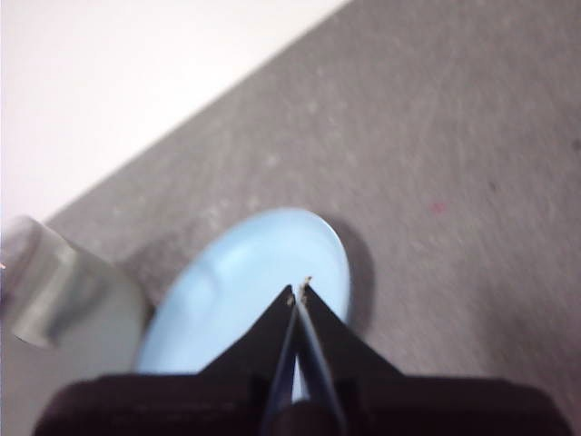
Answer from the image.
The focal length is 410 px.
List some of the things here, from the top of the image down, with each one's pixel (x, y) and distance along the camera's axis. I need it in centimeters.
- light blue plate: [216, 299], 37.0 cm
- gray cup: [68, 315], 29.0 cm

